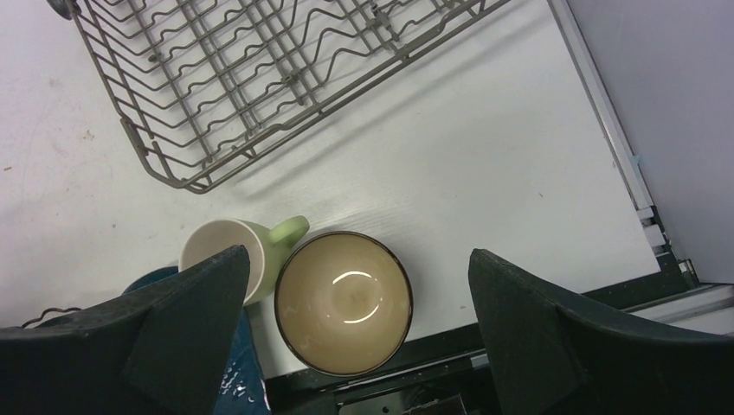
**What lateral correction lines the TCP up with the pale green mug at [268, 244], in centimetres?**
Roughly 8.0 cm to the left.

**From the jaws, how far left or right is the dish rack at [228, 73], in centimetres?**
It's 16.0 cm to the left.

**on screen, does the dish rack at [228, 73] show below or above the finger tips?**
The dish rack at [228, 73] appears above the finger tips in the camera image.

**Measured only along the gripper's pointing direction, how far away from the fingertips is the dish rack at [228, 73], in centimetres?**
33.2 cm in the pointing direction.

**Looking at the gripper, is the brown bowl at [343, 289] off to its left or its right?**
Left.

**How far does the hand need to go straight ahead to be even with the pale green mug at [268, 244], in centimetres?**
Around 10.5 cm forward.

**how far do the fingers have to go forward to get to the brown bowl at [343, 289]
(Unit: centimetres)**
Estimated 10.6 cm.

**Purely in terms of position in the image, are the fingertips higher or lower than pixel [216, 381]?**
In the image, the fingertips appear higher than pixel [216, 381].

